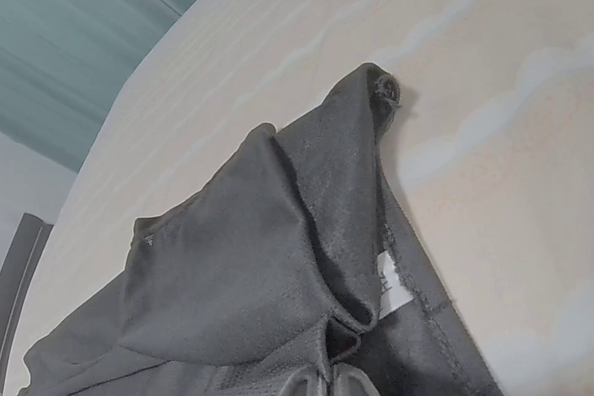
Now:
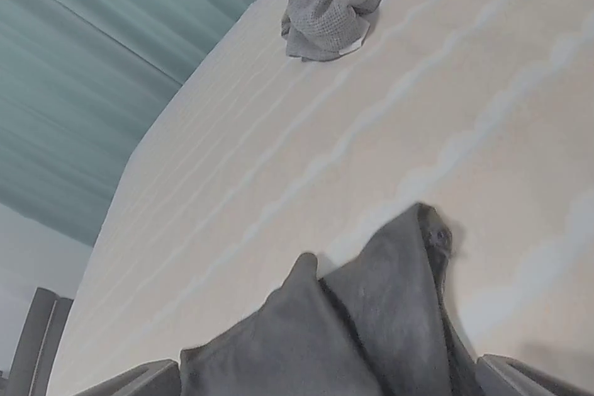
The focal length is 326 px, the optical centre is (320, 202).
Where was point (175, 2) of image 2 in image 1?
out of view
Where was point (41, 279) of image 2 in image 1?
[28, 205]
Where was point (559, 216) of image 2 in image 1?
[512, 75]
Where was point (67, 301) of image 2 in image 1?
[50, 227]
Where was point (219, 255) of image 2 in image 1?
[189, 147]
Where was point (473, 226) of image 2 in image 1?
[426, 91]
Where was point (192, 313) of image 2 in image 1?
[157, 201]
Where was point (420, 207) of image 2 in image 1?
[372, 66]
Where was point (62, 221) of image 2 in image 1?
[53, 148]
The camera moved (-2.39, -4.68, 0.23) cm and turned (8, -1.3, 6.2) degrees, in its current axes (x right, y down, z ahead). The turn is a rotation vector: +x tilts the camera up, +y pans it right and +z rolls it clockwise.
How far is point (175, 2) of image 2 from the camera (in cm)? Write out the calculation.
In image 1: out of view, so can't triangulate
Depth ≈ 122.1 cm
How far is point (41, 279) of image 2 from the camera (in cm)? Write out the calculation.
In image 1: (28, 205)
Lens distortion: too large to triangulate
Depth ≈ 181.8 cm
